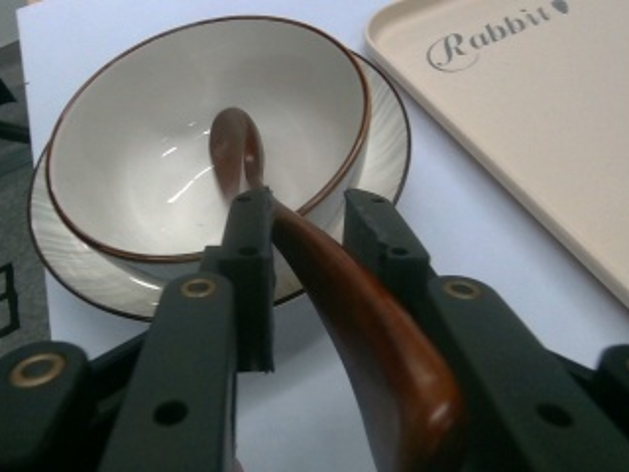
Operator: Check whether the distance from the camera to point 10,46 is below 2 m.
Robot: Yes
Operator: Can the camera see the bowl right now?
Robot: Yes
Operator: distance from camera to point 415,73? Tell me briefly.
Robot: Its depth is about 0.257 m.
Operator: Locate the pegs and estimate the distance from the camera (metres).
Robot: I don't see the pegs anywhere in the frame.
